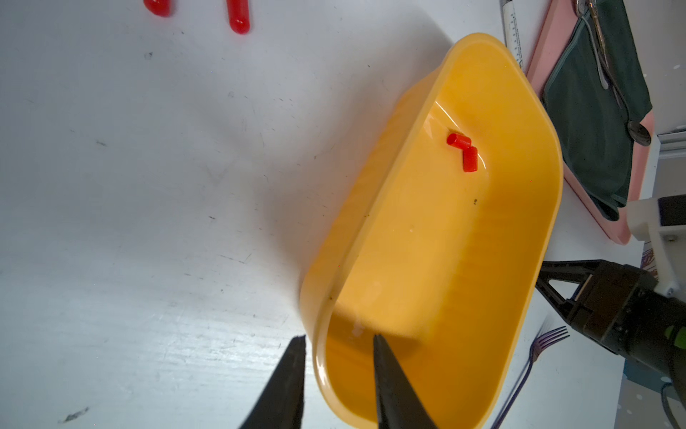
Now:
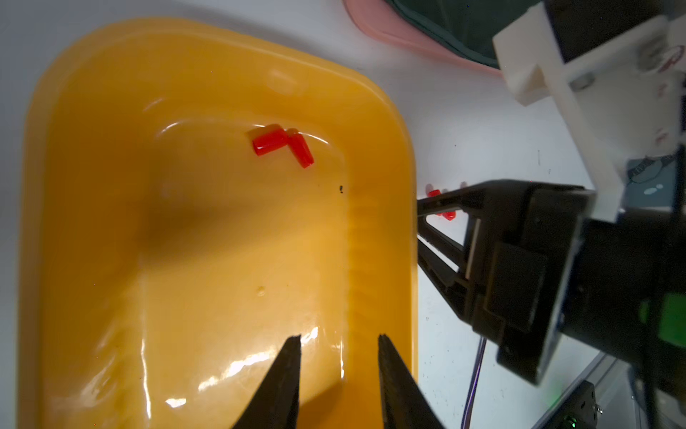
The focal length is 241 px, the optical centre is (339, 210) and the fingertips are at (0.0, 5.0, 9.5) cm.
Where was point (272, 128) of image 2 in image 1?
[463, 135]
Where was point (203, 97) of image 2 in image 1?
[454, 92]
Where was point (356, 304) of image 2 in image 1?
[457, 285]
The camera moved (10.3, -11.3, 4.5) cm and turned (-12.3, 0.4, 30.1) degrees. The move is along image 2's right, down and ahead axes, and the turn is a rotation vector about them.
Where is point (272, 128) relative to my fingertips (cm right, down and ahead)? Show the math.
Same point in image 1: (463, 135)
Lens distortion: small
Corrected for the turn = (463, 135) rotated by (12.3, -0.4, -30.1) degrees = (401, 15)
Disparity in x = 401 - 272 = 129 px
Pixels from centre = 401 - 339 = 62 px
Depth = (focal length * move right - pixels from centre * move ahead) / disparity = (241 * 10.3 - 62 * 4.5) / 129 = (2482.3 - 279) / 129 = 2203.3 / 129 = 17.1 cm
Right of the camera ≈ -4.8 cm
Down from the camera ≈ -5.5 cm
From the fingertips = (right, down, depth) - fingertips = (-4.8, -5.5, 17.1) - (0.0, 5.0, 9.5) = (-4.8, -10.5, 7.6) cm
Between the fingers? no
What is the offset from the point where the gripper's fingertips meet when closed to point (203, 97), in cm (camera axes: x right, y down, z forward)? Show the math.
Same point in image 1: (454, 92)
Lens distortion: small
Corrected for the turn = (454, 92) rotated by (12.3, -0.4, -30.1) degrees = (370, -30)
Disparity in x = 370 - 203 = 167 px
Pixels from centre = 370 - 339 = 31 px
Depth = (focal length * move right - pixels from centre * move ahead) / disparity = (241 * 10.3 - 31 * 4.5) / 167 = (2482.3 - 139.5) / 167 = 2342.8 / 167 = 14.0 cm
Right of the camera ≈ -7.9 cm
Down from the camera ≈ -6.1 cm
From the fingertips = (right, down, depth) - fingertips = (-7.9, -6.1, 14.0) - (0.0, 5.0, 9.5) = (-7.9, -11.1, 4.5) cm
Between the fingers? no
